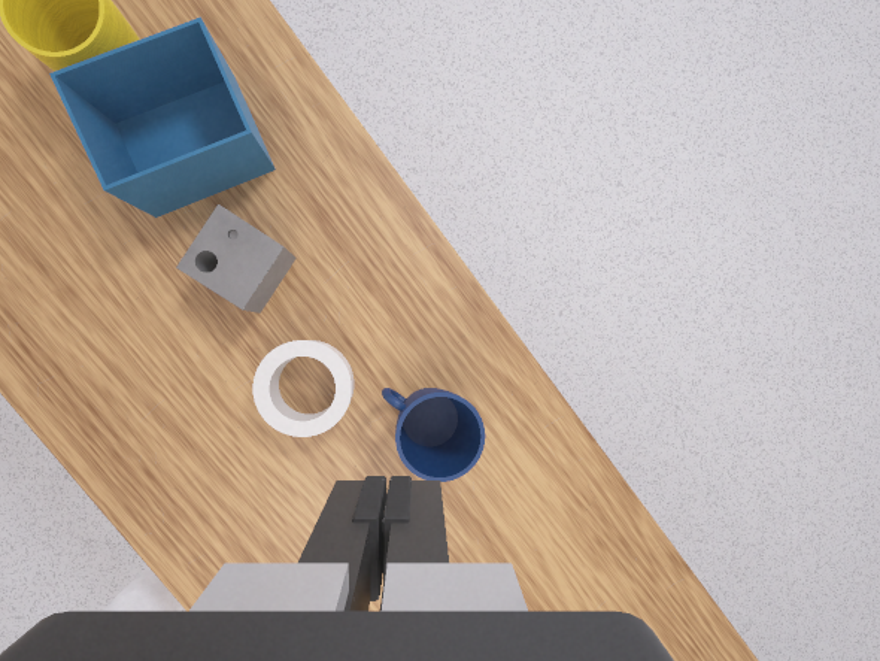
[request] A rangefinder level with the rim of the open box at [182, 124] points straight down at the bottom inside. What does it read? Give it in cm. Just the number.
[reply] 10
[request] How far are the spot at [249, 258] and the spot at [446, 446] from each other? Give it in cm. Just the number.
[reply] 32
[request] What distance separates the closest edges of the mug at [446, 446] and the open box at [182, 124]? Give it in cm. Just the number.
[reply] 30
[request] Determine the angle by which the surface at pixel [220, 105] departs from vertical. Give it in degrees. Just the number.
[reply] 90
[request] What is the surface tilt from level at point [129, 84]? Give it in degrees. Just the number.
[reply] 90
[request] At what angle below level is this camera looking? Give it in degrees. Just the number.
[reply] 83
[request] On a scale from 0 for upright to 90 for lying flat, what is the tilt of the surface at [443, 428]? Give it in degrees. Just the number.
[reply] 89
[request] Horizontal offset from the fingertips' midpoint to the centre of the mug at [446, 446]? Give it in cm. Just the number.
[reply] 8
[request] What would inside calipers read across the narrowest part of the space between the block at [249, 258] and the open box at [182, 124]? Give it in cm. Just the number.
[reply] 4
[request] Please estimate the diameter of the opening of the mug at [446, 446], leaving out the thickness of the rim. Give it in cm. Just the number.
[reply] 9
